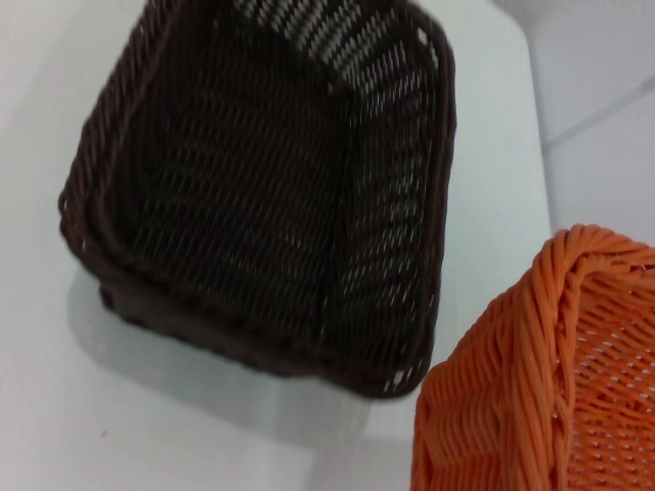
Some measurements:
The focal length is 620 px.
The depth of point (155, 434) is thirty-three centimetres.
The actual distance between point (155, 434) and point (267, 129) is close to twenty-two centimetres.
The camera is separated from point (267, 129) by forty-five centimetres.
The distance between the lens and point (131, 82) is thirty centimetres.
Comparing how far point (402, 62) and point (575, 98) are from the camera, the farther is point (575, 98).
The distance from the camera to point (292, 201) comes out to forty-four centimetres.
The camera sees point (525, 45) at a depth of seventy-six centimetres.
